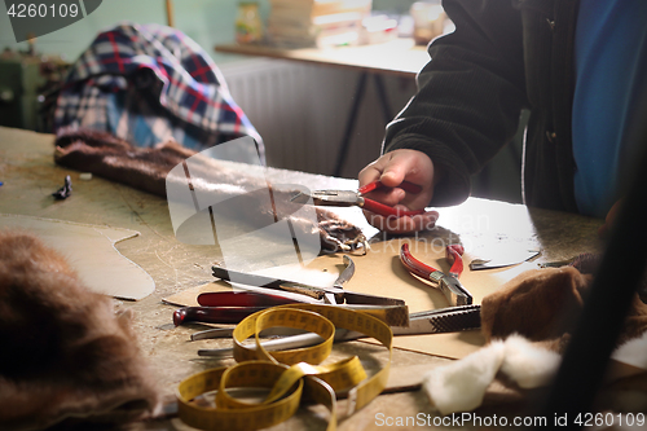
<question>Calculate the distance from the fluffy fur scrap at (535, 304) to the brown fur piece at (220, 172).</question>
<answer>24.1 in</answer>
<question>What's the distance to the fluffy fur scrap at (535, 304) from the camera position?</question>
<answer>28.5 in</answer>
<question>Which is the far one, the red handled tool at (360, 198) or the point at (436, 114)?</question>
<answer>The point at (436, 114)</answer>
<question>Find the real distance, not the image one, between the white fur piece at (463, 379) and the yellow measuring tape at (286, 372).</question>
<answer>5.9 in</answer>
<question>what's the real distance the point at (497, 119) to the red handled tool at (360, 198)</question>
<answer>14.0 in</answer>
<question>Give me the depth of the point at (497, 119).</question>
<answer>51.0 in</answer>
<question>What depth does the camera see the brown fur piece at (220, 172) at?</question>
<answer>47.4 in</answer>
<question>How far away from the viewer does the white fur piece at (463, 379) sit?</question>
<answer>25.7 in</answer>
